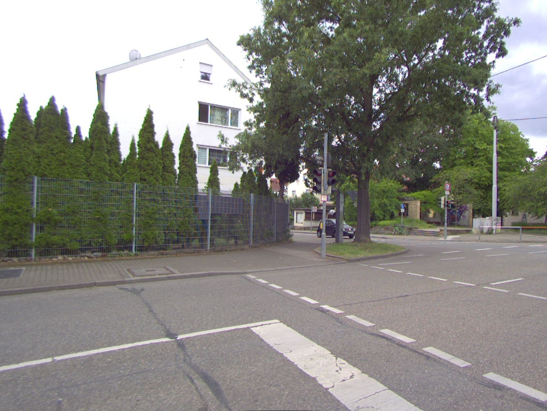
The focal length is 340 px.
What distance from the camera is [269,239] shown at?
606 inches

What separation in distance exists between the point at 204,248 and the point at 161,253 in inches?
67.5

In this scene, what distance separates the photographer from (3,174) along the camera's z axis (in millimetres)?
8643

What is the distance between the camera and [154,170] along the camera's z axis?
10.8 meters

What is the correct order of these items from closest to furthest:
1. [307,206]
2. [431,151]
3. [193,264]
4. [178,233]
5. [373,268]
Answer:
[193,264], [373,268], [178,233], [431,151], [307,206]

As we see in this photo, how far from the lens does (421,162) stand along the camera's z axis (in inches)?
1703

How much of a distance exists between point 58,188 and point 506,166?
47244 mm

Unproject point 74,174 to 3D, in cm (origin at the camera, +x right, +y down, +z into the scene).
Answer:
(-552, -82, 950)

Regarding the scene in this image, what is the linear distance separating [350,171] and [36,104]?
12.0 meters

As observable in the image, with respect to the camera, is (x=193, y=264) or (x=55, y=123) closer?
(x=193, y=264)

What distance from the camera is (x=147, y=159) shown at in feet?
34.8

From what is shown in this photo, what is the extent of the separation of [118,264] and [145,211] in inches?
94.9

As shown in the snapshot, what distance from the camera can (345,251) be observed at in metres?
12.1

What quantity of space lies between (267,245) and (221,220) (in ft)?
7.75

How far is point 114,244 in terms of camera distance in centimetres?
1031

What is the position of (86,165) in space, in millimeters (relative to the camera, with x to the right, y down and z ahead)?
(-5356, -1099, 9797)

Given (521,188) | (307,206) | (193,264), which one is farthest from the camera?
(307,206)

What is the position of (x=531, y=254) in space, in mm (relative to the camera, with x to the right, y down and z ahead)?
(10177, 1845, 12981)

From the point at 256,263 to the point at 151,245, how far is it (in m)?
3.85

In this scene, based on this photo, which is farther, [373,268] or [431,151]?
[431,151]

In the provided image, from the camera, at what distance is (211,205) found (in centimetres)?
1200

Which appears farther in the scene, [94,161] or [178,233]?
[178,233]

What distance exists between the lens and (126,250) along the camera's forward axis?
10223 millimetres
